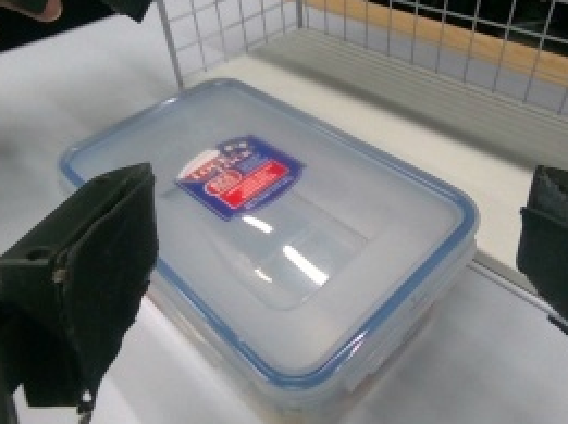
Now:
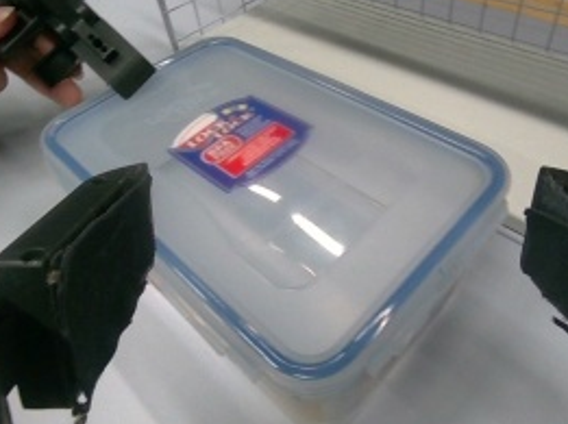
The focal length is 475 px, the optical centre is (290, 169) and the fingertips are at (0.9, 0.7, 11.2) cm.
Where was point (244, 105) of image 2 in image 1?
[245, 143]
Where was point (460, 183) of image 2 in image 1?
[435, 222]
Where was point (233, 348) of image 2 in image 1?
[227, 361]
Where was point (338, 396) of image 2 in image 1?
[319, 411]
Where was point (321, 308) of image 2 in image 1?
[306, 328]
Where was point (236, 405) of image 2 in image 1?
[222, 418]
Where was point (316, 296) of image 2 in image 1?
[302, 318]
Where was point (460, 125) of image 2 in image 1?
[441, 167]
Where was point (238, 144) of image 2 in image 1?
[238, 178]
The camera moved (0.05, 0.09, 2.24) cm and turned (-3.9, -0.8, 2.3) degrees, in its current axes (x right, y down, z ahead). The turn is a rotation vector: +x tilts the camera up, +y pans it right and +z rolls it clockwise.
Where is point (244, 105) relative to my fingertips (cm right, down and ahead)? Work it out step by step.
Same point in image 1: (245, 143)
Lens distortion: small
Without the rotation = (245, 143) rotated by (3.9, 0.8, -2.3) degrees = (250, 112)
Parallax in y = 112 - 105 = 7 px, too small to triangulate
Depth ≈ 22.5 cm
Right of the camera = (x - centre x) · depth / focal length = (244 - 290) · 22.5 / 475 = -2.2 cm
Down from the camera = (y - centre y) · depth / focal length = (105 - 169) · 22.5 / 475 = -3.0 cm
Offset = (right, down, depth) - fingertips = (-2.2, -3.0, 22.5) - (0.9, 0.7, 11.2) = (-3.1, -3.7, 11.3) cm
Between the fingers? no
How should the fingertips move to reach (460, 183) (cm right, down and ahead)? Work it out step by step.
Same point in image 1: (435, 222)
Lens distortion: small
Without the rotation = (435, 222) rotated by (3.9, 0.8, -2.3) degrees = (443, 184)
Parallax in x = 443 - 460 = -17 px
Pixels from centre = 443 - 290 = 153 px
Depth = (focal length · move right - pixels from centre · move ahead) / parallax = (475 · 0.05 - 153 · 2.24) / (-17) = (23.75 - 342.72) / (-17) = -318.97 / (-17) = 18.8 cm
Right of the camera = (x - centre x) · depth / focal length = (460 - 290) · 18.8 / 475 = 6.7 cm
Down from the camera = (y - centre y) · depth / focal length = (183 - 169) · 18.8 / 475 = 0.6 cm
Offset = (right, down, depth) - fingertips = (6.7, 0.6, 18.8) - (0.9, 0.7, 11.2) = (5.8, -0.1, 7.6) cm
Between the fingers? no
